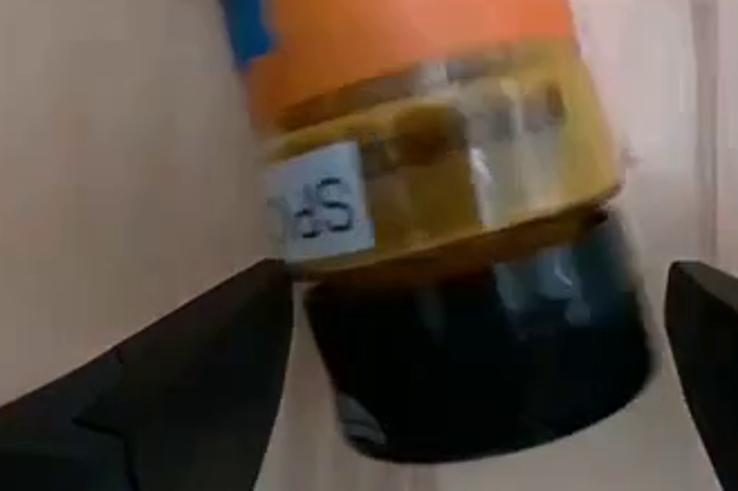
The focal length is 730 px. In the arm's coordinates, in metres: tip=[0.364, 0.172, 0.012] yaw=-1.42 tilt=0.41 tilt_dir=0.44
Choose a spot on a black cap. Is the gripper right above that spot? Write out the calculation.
Black cap: at (476, 348)
Where the gripper would land: (485, 283)
Offset right in the picture: about -0.001 m
Offset up in the picture: about -0.004 m
Picture right, in the arm's axes = (cos(yaw), sin(yaw)) = (cos(-1.42), sin(-1.42)) = (0.150, -0.989)
Picture up, in the arm's axes = (-sin(yaw), cos(yaw)) = (0.989, 0.150)
Move = offset right * picture right + offset up * picture up = -0.001 * (0.150, -0.989) + (-0.004) * (0.989, 0.150) = (-0.004, 0.000) m
New position = tip + move = (0.364, 0.172) + (-0.004, 0.000) = (0.360, 0.172) m
Distance to move = sqrt((-0.004)^2 + 0.000^2) = 0.004 m
Lined up (within 0.02 m)? 0.004 < 0.02, so yes
